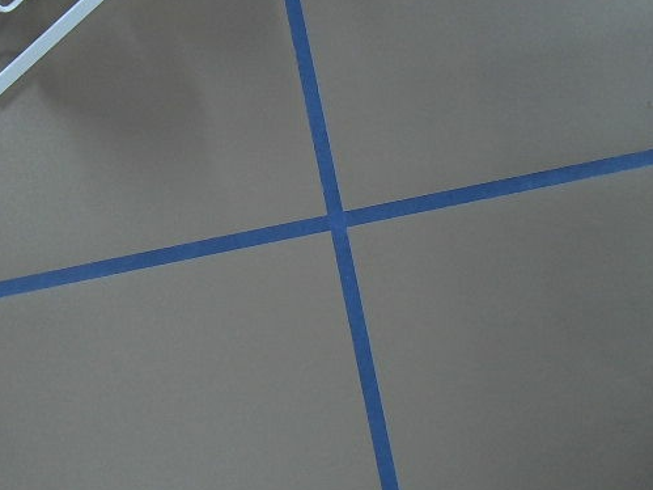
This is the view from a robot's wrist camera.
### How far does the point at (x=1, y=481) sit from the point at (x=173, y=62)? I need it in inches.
approx. 11.1 in

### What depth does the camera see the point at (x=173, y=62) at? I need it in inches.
approx. 15.5 in

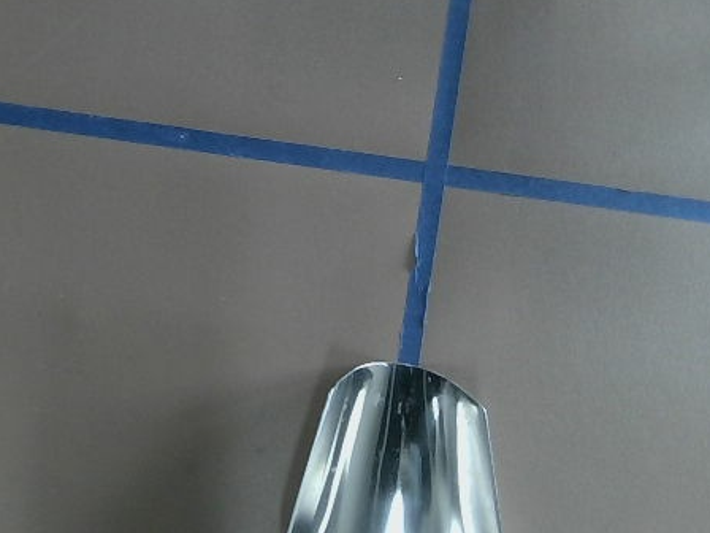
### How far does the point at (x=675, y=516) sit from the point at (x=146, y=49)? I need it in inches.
approx. 12.8 in

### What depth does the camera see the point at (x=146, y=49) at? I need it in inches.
approx. 13.1 in

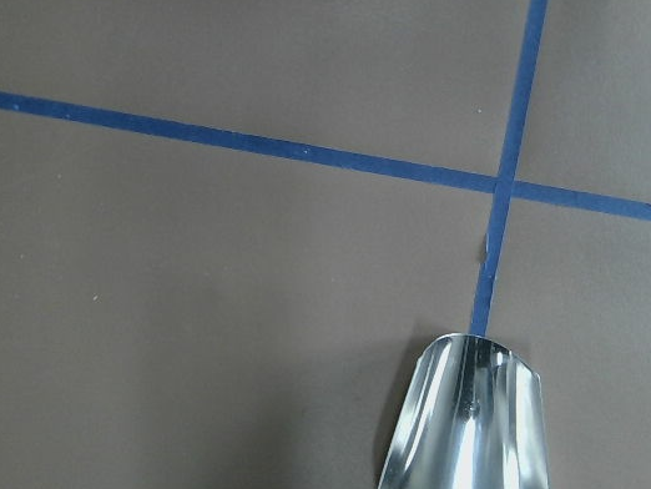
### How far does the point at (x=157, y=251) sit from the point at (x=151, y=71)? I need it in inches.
approx. 4.1 in

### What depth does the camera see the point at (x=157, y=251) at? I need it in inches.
approx. 13.5 in

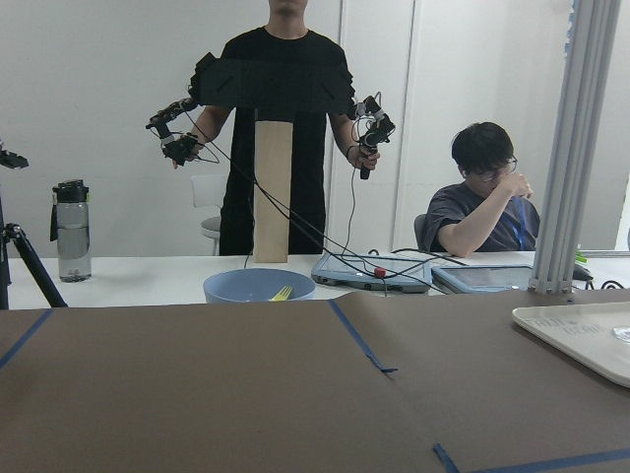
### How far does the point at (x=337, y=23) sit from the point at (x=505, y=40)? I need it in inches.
approx. 40.9 in

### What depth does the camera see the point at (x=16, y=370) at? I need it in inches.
approx. 18.5 in

